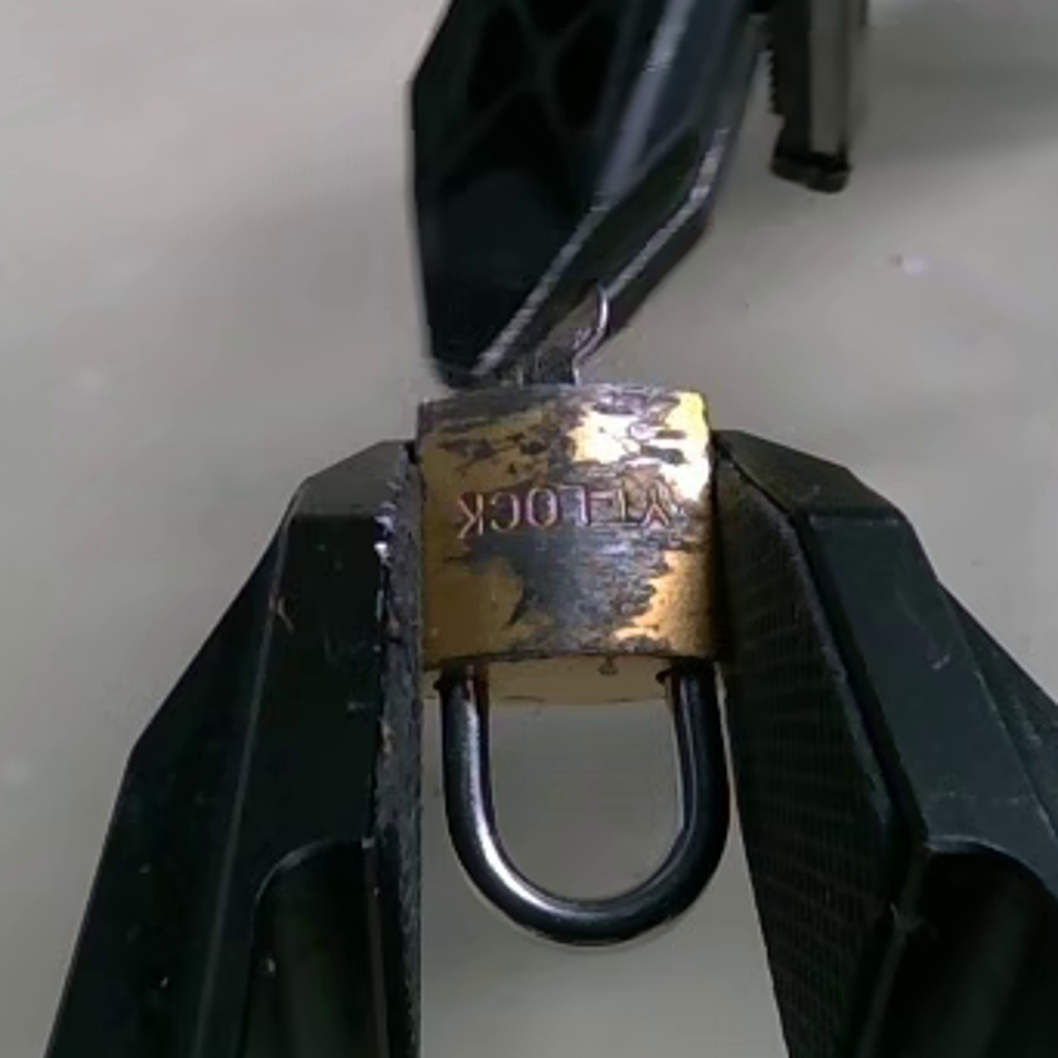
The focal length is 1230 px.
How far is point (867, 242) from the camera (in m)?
0.27
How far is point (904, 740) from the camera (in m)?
0.06
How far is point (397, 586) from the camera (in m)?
0.08
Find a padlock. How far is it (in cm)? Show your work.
Pixel: (567, 524)
Endpoints: (558, 384), (587, 940)
Span in pixels = sqrt((587 - 558)^2 + (940 - 384)^2) = 557 px
Real span ≈ 4.0 cm
Depth = focal length * real span / span in pixels = 1230 * 4.0 / 557 = 8.8 cm
